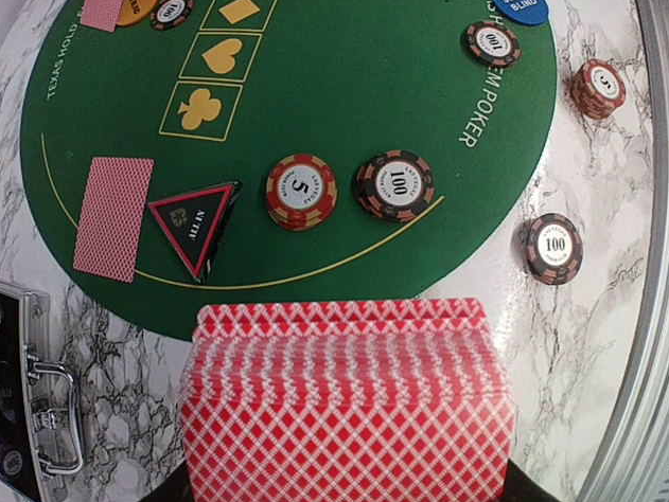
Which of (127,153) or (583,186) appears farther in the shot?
(127,153)

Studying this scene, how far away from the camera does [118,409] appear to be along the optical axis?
0.727 feet

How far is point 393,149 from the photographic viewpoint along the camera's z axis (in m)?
0.213

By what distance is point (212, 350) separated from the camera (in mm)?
64

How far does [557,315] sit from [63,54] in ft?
1.565

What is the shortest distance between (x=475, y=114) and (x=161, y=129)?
0.711 ft

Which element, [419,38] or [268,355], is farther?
[419,38]

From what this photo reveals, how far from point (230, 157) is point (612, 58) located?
314 mm

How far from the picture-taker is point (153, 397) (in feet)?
0.720

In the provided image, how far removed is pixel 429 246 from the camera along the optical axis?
208mm

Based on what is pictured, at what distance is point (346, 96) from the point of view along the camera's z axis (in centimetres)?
21.7

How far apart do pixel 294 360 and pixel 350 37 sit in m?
0.232

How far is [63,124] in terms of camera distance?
0.781 feet

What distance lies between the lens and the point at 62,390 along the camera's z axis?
227 millimetres

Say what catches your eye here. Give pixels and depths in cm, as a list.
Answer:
- black triangular marker (196,220): 21.0 cm

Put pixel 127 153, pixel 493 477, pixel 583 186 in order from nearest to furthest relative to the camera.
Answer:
pixel 493 477, pixel 583 186, pixel 127 153

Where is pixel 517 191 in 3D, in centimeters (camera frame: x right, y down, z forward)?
(11.6, -3.9, 20.5)

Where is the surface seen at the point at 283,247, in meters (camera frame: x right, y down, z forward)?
(-0.031, -0.002, 0.215)
